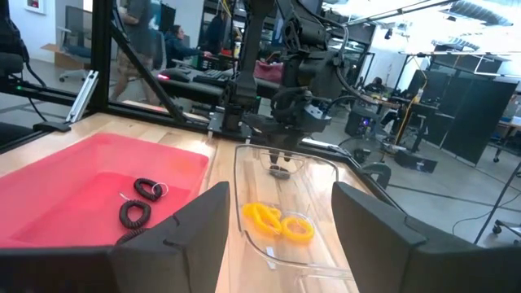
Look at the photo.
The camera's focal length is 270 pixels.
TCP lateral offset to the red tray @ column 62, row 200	left 27.2 centimetres
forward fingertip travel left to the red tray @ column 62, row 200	20.1 centimetres
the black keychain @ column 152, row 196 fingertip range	34.0 centimetres
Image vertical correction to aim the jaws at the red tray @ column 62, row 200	down
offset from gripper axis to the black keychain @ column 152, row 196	left 17.4 centimetres, then down 15.3 centimetres
